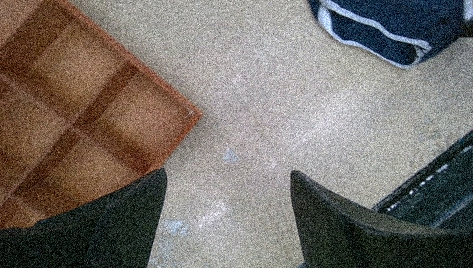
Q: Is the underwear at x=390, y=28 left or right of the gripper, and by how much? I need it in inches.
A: 7.7 in right
